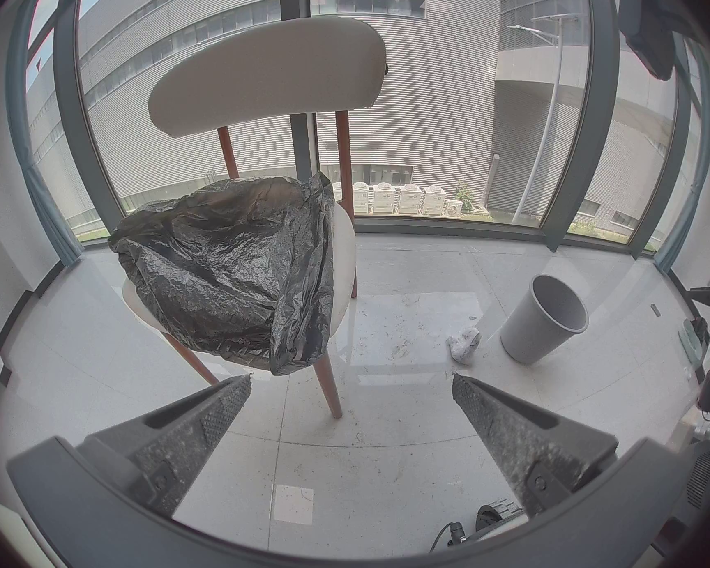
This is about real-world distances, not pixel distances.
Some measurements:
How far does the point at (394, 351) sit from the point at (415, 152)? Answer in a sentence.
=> My estimate is 83.1 cm.
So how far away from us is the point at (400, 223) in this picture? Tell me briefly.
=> About 105.0 cm from the camera.
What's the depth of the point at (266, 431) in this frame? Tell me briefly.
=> Somewhere near 47.7 cm.
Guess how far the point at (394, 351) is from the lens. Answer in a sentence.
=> It's roughly 65.5 cm from the lens.
